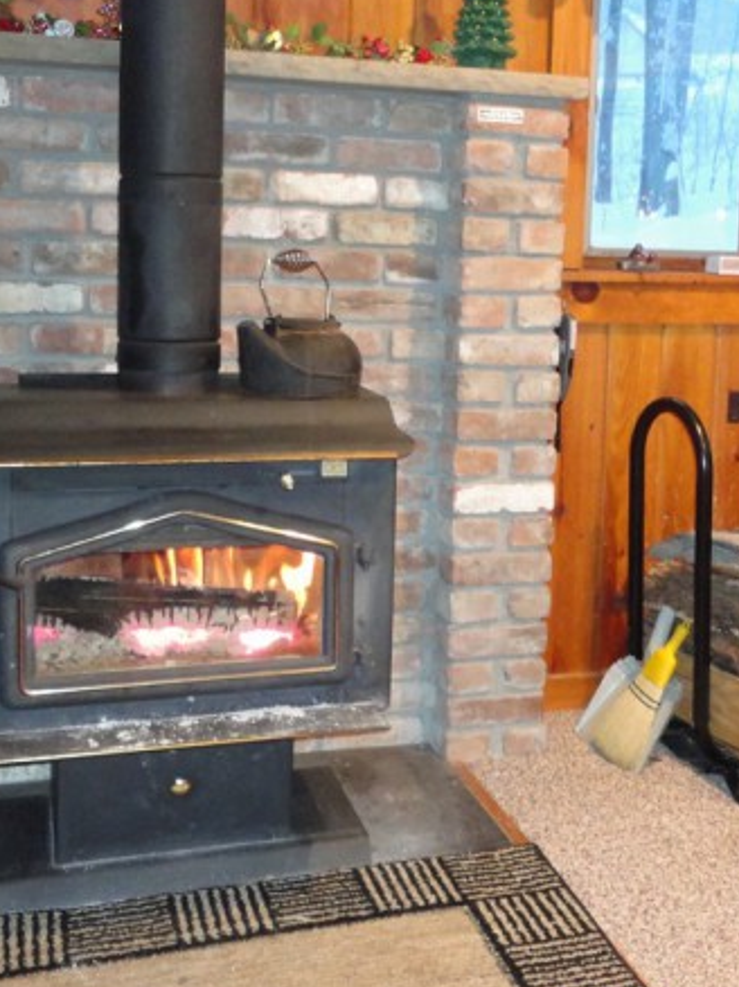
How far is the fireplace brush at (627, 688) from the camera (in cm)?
303.5
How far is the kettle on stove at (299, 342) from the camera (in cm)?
252.0
